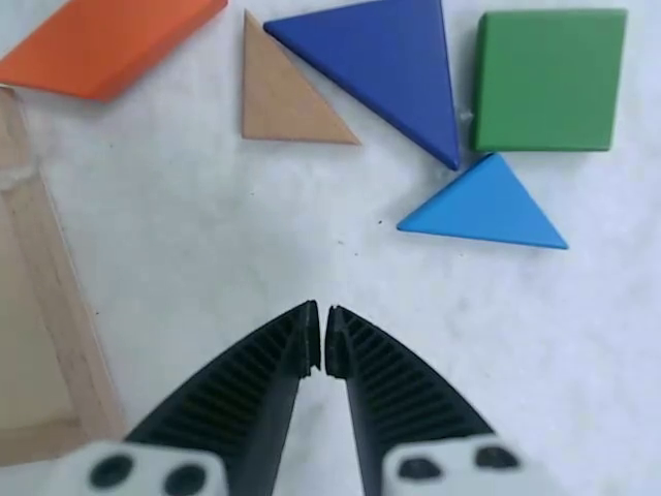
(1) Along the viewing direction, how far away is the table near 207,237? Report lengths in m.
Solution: 0.147
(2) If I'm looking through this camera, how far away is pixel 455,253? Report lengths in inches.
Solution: 5.6
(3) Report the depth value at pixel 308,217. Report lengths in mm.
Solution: 143
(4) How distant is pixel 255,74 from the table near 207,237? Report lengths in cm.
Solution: 5.1
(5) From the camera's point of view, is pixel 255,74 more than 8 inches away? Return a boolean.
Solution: false
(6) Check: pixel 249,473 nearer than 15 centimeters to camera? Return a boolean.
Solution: true
